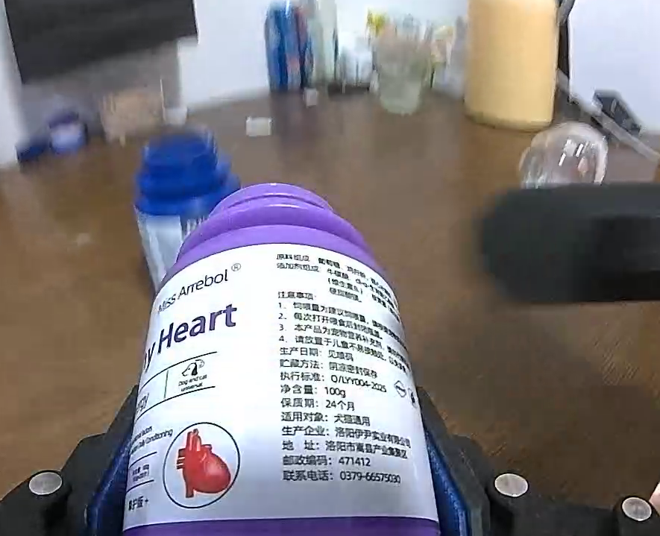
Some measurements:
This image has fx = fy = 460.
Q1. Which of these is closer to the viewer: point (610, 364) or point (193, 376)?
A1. point (193, 376)

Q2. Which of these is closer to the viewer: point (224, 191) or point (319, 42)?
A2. point (224, 191)

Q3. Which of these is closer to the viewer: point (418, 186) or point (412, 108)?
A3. point (418, 186)

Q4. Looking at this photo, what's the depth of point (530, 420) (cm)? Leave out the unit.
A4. 20.2

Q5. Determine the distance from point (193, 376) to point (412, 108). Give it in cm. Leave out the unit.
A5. 63.5

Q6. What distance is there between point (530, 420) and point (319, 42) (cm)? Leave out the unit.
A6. 75.8

